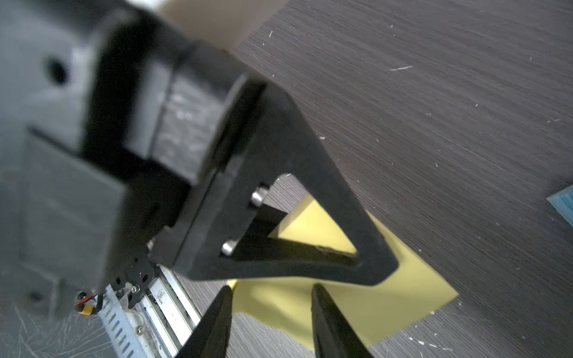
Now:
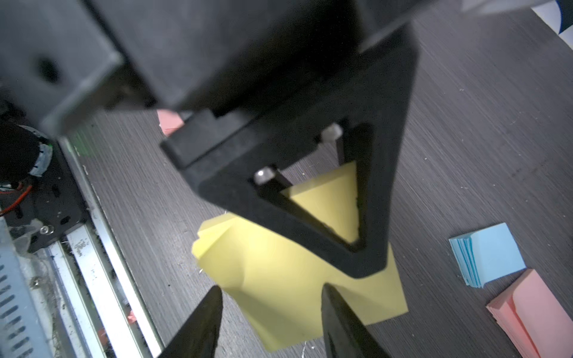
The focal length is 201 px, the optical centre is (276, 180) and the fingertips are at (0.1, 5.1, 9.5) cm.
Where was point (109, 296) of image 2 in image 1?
[187, 333]
